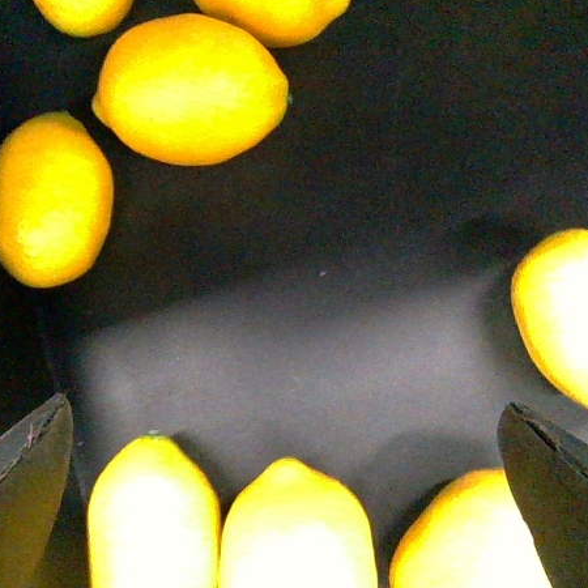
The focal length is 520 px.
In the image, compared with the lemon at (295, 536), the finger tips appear higher.
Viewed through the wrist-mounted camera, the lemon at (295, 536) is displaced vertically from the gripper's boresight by 10.0 centimeters down.
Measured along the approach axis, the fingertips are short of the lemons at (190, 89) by 16.2 centimeters.
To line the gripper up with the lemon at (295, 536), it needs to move 1.2 centimeters to the right.
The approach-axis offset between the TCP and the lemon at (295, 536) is 4.6 centimeters.
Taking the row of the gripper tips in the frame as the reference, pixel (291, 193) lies above it.
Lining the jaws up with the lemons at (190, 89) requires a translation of 3.1 centimeters to the left and 3.7 centimeters up.
